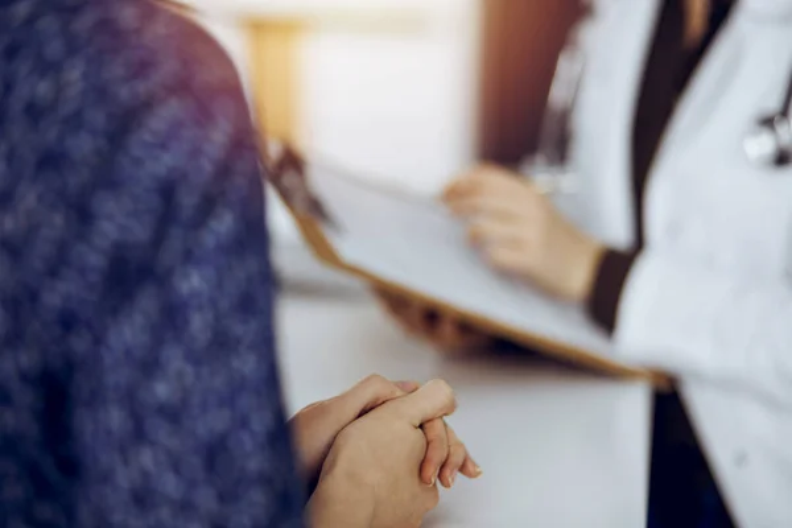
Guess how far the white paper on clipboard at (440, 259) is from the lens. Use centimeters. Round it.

I'd estimate 103 cm.

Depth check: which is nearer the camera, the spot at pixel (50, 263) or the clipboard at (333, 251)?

The spot at pixel (50, 263) is the nearer one.

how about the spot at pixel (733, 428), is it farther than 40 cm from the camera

yes

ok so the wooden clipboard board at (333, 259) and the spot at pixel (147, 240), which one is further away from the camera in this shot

The wooden clipboard board at (333, 259), it's more distant.

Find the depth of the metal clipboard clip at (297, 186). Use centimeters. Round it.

95 cm.

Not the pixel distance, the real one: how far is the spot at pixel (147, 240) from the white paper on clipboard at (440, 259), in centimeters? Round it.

Close to 45 cm.

